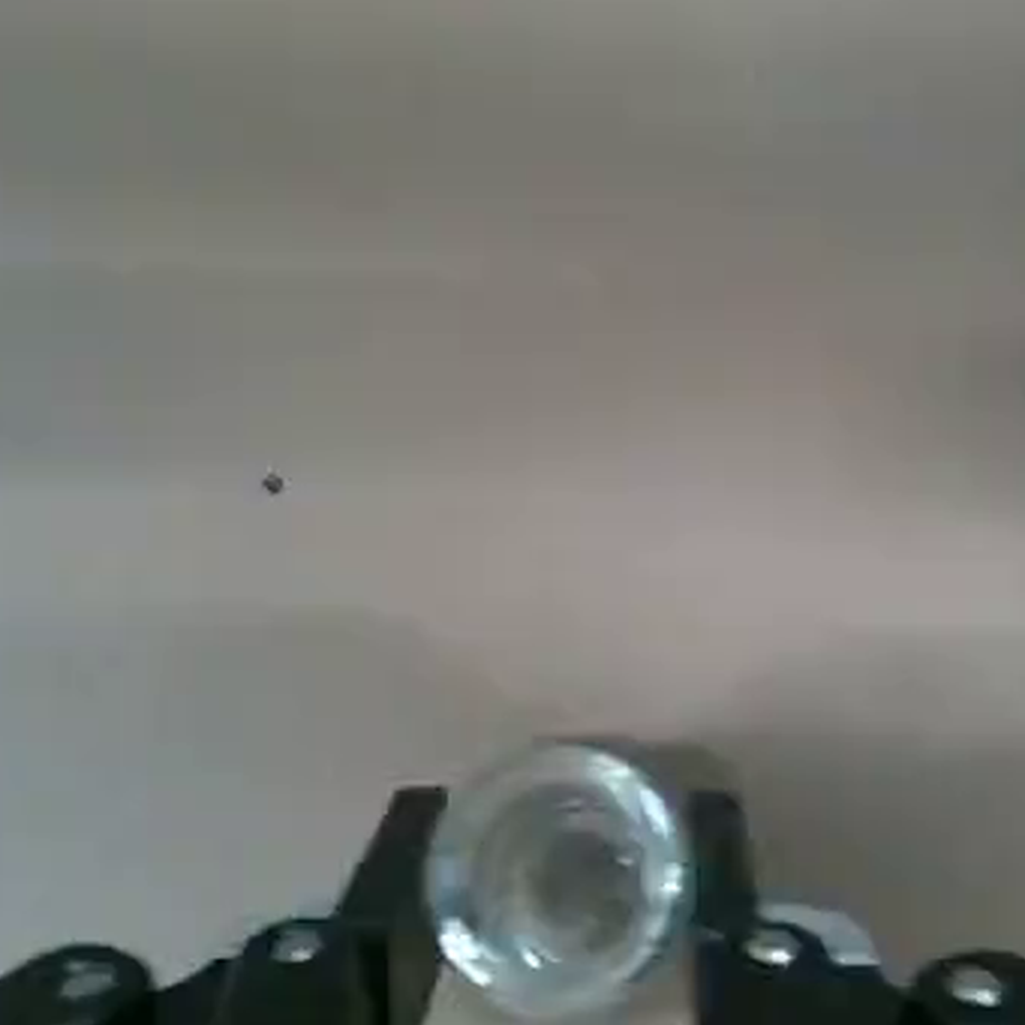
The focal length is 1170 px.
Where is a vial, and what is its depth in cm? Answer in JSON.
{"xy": [554, 873], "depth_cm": 13.8}
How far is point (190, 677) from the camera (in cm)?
18.0
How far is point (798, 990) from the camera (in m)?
0.101
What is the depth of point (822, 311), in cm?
20.8
